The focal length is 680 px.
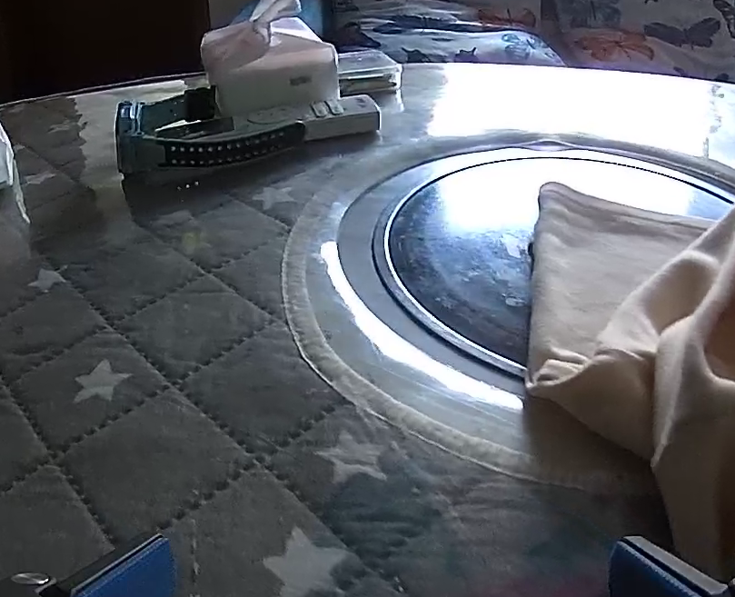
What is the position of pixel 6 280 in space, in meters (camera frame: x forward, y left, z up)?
(0.320, 0.190, 0.014)

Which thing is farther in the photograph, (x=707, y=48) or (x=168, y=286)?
(x=707, y=48)

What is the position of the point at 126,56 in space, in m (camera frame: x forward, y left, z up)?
(2.249, 0.875, 0.898)

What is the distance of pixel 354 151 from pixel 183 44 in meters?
2.080

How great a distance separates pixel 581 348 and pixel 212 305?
0.156 meters

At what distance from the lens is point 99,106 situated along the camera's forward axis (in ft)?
1.860

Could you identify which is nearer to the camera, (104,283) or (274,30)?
(104,283)

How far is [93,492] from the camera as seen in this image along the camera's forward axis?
0.663 ft

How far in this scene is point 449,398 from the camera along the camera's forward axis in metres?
0.237

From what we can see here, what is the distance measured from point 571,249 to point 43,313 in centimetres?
25.4

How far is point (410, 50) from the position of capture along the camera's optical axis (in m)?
1.671

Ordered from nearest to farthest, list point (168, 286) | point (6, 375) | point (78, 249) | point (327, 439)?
point (327, 439)
point (6, 375)
point (168, 286)
point (78, 249)

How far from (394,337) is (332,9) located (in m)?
1.799

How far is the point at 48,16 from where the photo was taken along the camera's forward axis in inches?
85.40

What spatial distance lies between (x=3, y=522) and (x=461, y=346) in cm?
18.3

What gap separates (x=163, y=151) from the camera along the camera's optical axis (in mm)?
399

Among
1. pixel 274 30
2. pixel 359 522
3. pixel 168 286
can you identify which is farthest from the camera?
pixel 274 30

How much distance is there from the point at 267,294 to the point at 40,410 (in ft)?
0.359

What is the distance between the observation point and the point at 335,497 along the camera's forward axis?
0.655ft

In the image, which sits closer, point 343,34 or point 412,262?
point 412,262

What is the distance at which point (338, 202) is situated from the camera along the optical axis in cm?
37.0

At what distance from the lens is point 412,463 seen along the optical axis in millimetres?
210

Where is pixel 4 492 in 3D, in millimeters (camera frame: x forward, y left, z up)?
(202, 126, -63)
